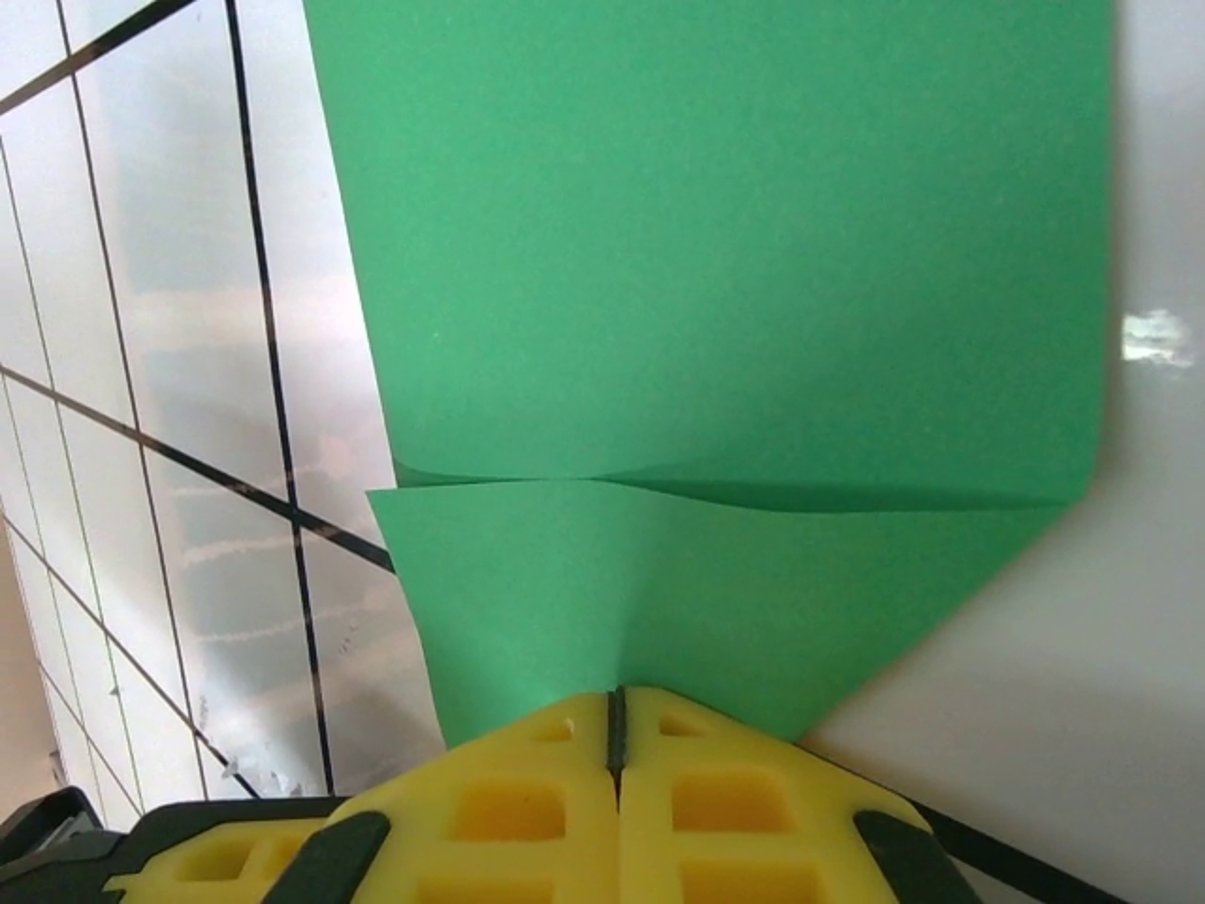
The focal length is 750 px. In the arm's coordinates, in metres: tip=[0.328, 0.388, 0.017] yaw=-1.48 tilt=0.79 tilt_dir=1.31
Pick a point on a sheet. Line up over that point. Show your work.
Sheet: at (716, 264)
Spot straight below the gripper: (635, 723)
Error right in the picture: about 0.013 m
Error up in the picture: about 0.056 m
Picture right, in the arm's axes = (cos(yaw), sin(yaw)) = (cos(-1.48), sin(-1.48)) = (0.091, -0.996)
Picture up, in the arm's axes = (-sin(yaw), cos(yaw)) = (0.996, 0.091)
Move = error right * picture right + error up * picture up = 0.013 * (0.091, -0.996) + 0.056 * (0.996, 0.091) = (0.057, -0.008) m
Target = tip + move = (0.328, 0.388) + (0.057, -0.008) = (0.385, 0.380) m
Length of the move = sqrt(0.057^2 + (-0.008)^2) = 0.058 m
Lined up already (within 0.02 m)? 0.058 >= 0.02, so no
